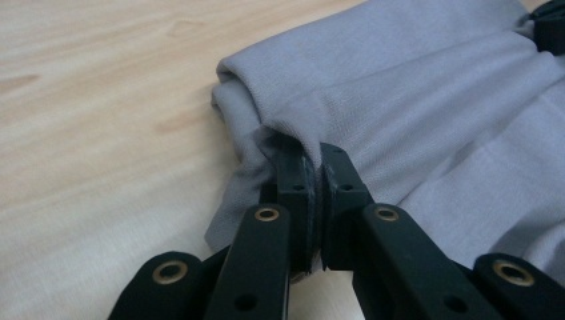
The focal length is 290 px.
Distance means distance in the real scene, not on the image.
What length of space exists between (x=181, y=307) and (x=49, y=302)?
2.82 inches

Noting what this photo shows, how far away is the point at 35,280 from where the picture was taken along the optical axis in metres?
0.094

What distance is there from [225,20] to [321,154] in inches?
4.57

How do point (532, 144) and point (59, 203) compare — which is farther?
point (532, 144)

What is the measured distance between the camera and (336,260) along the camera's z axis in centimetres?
8.0

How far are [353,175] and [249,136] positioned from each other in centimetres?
3.8

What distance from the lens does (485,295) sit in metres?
0.055

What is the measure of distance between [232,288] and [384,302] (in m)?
0.033

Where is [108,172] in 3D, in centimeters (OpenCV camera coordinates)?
(-6.9, 0.5, 11.4)

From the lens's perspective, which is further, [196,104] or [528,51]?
[528,51]

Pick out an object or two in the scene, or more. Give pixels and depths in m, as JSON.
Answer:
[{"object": "grey cloth", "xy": [399, 107], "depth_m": 0.121}]

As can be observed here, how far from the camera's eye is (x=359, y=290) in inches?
2.99

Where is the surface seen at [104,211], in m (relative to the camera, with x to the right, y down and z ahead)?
(-0.066, 0.019, 0.107)

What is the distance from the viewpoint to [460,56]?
159mm

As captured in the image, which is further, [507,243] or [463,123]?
[463,123]

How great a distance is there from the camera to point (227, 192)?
0.101 meters

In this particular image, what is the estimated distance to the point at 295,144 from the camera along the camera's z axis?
99 millimetres

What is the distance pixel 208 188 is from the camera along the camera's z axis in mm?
116
